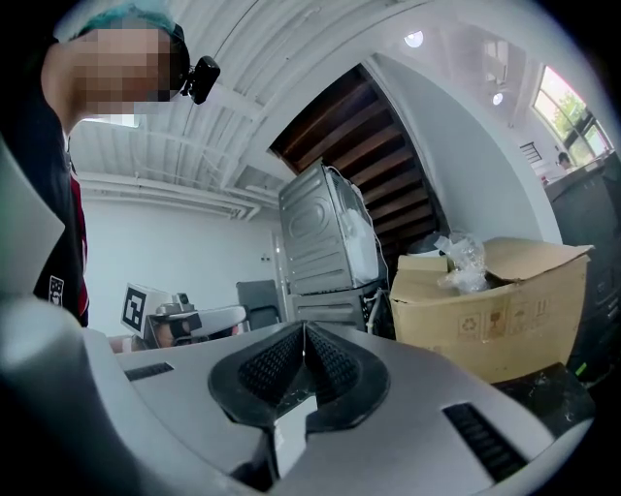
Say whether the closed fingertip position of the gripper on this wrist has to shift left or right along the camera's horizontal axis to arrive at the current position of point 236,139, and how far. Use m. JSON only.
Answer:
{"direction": "left", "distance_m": 0.850}

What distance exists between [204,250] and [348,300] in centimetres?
209.7

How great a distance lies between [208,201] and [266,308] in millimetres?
1814

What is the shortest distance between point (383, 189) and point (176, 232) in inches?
112.45

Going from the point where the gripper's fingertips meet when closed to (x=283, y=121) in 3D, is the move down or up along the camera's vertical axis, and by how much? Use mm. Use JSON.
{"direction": "up", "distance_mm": 1239}

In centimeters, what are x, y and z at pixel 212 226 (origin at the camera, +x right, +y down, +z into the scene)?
(-153.9, -33.5, 205.9)

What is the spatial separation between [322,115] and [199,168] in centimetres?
168.6

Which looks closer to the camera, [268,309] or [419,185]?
[419,185]

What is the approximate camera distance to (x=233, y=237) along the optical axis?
2.24m

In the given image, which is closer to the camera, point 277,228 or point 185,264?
point 185,264

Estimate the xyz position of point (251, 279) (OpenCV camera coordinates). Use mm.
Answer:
(-940, 517, 2232)

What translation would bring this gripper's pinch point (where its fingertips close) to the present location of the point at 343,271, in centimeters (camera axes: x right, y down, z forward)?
(17.6, 7.4, 63.9)

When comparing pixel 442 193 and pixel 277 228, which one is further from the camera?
pixel 277 228

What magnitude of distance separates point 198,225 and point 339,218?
2.17 m

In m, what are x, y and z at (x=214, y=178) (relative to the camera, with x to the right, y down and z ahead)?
(-1.379, -0.994, 1.787)

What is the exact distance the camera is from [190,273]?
5.351ft

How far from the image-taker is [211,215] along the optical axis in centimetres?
208.4

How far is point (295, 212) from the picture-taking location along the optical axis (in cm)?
102.2

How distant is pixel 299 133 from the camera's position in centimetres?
134.8

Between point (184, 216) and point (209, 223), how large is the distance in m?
0.39

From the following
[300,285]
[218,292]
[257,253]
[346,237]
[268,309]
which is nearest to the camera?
[346,237]

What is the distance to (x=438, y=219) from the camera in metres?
1.64

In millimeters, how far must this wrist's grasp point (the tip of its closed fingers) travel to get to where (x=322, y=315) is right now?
785

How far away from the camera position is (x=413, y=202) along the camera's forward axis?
1.58 meters

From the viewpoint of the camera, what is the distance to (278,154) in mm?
1522

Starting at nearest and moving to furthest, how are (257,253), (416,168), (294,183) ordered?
(294,183) → (416,168) → (257,253)

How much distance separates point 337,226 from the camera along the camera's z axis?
79.1 cm
